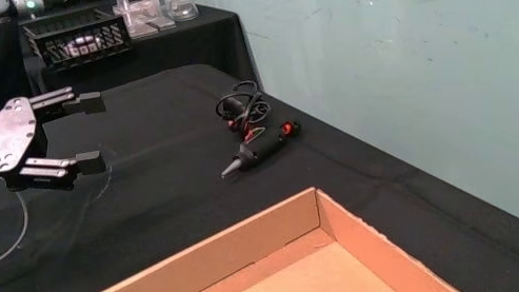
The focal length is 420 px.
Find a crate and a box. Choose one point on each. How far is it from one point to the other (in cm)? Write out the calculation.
Crate: at (76, 38), depth ≈ 103.3 cm
Box: at (319, 271), depth ≈ 31.9 cm
Gap in the image plane ≈ 69.9 cm
Depth gap = 103.3 - 31.9 = 71.4 cm
Distance = sqrt(gap in the image plane^2 + depth gap^2) = sqrt(69.9^2 + 71.4^2) = 99.9 cm
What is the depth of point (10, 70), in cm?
204.8
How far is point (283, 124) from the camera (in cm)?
49.7
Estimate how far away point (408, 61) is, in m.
0.74
